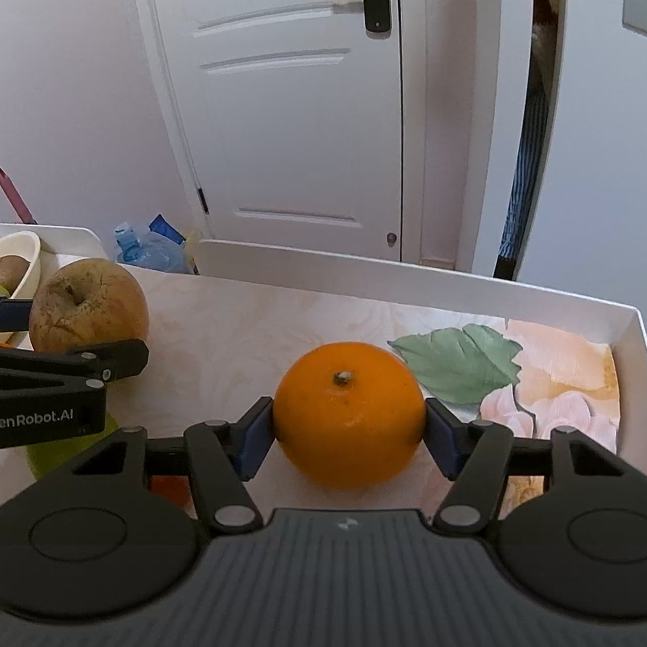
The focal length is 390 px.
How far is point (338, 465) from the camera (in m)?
0.115
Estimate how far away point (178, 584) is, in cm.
3.9
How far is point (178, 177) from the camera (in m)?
1.292
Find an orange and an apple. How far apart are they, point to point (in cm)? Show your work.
Orange: at (349, 409), depth: about 11.4 cm
Apple: at (82, 306), depth: about 15.9 cm
Difference in the image plane: about 13.6 cm
Depth difference = 15.9 - 11.4 = 4.5 cm
Straight-line distance = sqrt(difference in the image plane^2 + depth difference^2) = sqrt(13.6^2 + 4.5^2) = 14.3 cm
